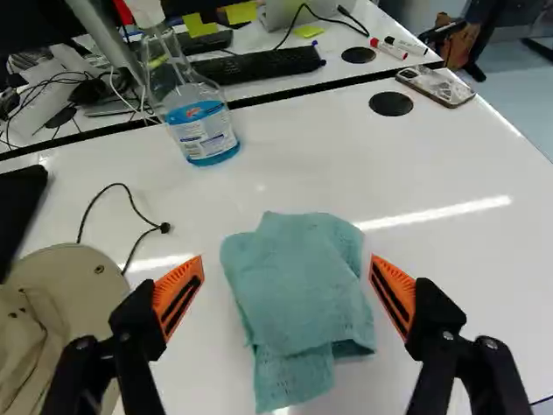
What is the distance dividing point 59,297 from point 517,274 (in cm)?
61.3

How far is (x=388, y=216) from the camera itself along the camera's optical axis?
31.3 cm

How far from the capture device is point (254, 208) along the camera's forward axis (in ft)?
1.145

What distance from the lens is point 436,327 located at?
0.100 metres

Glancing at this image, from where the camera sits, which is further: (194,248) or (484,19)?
(484,19)

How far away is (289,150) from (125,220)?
0.319 meters

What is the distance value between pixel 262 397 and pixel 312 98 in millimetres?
542

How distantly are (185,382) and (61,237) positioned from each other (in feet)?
1.077

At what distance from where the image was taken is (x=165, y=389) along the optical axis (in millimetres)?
225

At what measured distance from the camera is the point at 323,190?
1.163ft

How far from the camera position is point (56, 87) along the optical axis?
525mm

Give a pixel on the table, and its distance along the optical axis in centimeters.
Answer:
(451,284), 25.1 centimeters

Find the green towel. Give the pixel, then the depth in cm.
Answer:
(298, 284), 21.1 cm

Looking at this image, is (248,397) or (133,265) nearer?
(248,397)

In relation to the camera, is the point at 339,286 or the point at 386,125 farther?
the point at 386,125

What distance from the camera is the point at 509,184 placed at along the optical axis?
12.45 inches

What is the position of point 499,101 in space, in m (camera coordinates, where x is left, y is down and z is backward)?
(-1.737, -0.832, -1.543)

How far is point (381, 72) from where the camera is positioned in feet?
1.702

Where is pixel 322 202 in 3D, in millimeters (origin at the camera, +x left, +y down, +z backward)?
(-75, -8, -341)
